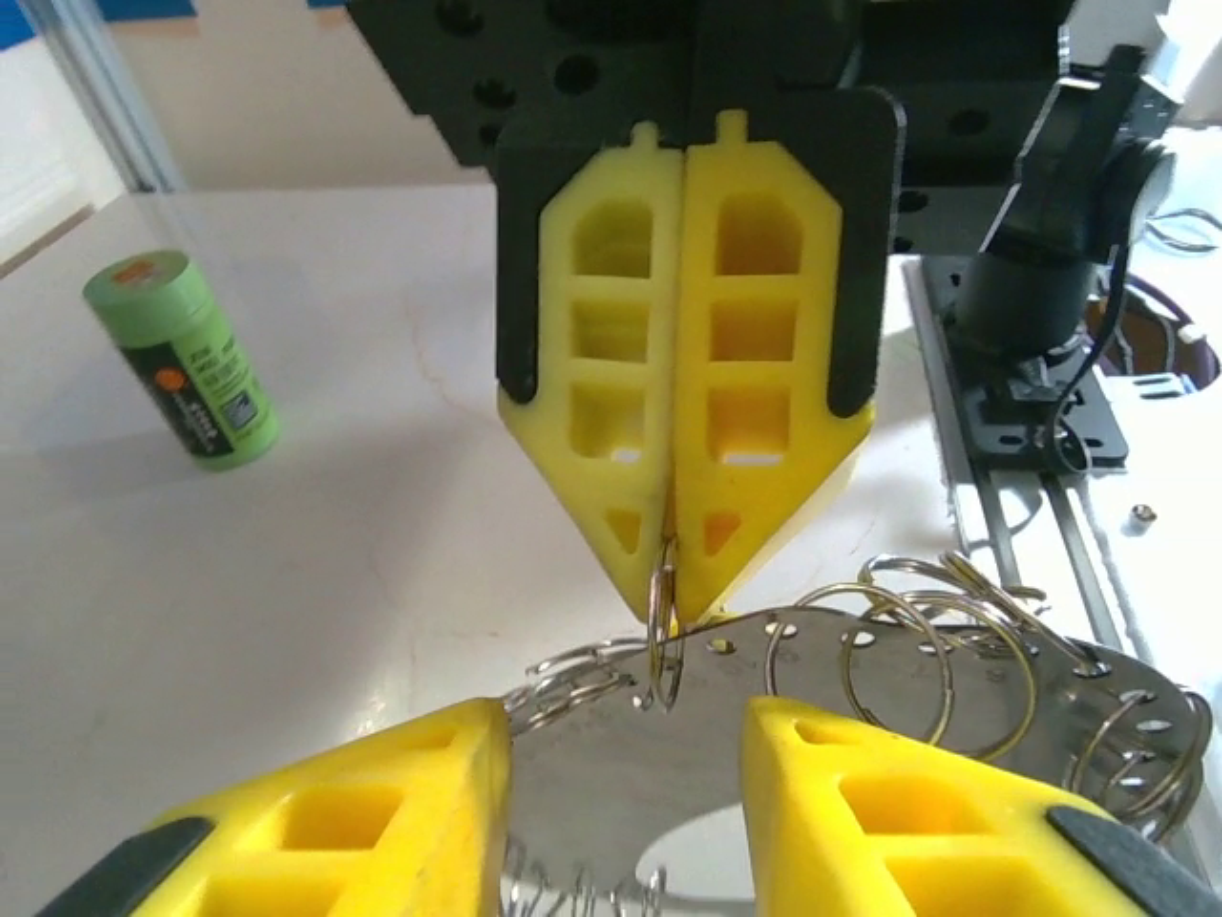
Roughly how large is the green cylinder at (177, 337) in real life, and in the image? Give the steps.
True size ≈ 11.4 cm
Edges: (125, 259), (257, 456)
Apparent size = √((257 − 125)² + (456 − 259)²) = 237 px
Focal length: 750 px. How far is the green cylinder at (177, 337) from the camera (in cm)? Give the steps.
Depth = focal length × true size ÷ apparent size = 750 × 11.4 ÷ 237 = 36.1 cm
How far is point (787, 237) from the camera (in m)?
0.096
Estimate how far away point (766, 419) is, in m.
0.098
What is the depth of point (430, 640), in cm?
31.5
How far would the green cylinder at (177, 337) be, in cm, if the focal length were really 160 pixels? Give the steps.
Depth = focal length × true size ÷ apparent size = 160 × 11.4 ÷ 237 = 7.7 cm
